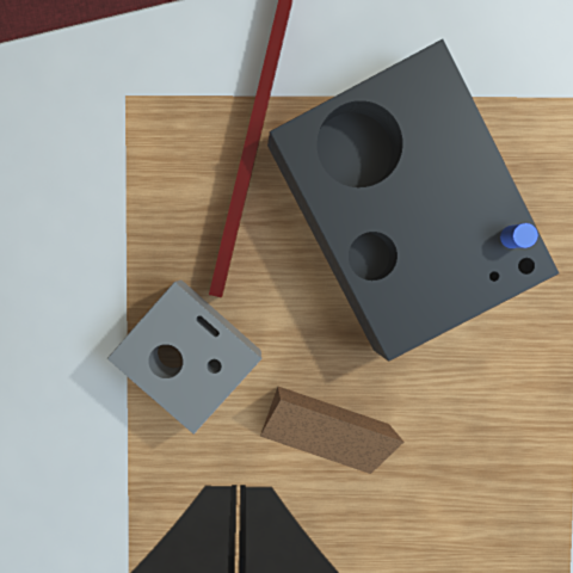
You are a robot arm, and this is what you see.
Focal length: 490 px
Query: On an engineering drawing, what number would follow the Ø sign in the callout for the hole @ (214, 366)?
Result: around 1.0 cm
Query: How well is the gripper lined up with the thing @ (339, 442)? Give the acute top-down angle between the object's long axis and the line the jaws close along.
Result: around 18°
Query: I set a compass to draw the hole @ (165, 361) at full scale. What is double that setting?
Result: around 2.3 cm
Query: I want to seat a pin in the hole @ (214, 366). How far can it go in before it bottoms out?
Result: around 1.5 cm
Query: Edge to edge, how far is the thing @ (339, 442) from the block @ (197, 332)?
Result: around 2.6 cm
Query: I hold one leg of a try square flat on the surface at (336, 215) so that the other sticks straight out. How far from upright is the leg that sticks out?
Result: around 0°
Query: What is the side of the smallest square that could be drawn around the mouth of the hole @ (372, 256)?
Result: around 3.1 cm
